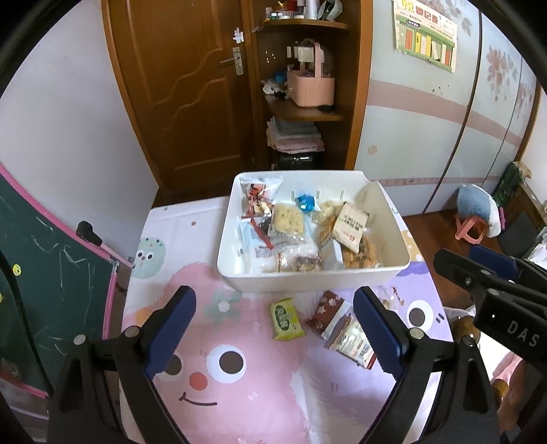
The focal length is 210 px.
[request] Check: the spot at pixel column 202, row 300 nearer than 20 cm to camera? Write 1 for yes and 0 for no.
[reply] 0
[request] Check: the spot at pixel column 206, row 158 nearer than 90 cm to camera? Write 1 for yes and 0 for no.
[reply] 0
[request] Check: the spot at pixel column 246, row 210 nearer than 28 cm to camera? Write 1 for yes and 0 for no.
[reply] 0
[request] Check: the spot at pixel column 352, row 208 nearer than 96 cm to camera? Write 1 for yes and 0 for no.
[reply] 1
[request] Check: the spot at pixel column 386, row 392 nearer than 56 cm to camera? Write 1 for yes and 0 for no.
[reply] 1
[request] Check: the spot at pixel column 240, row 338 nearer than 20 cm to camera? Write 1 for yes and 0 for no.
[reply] 0
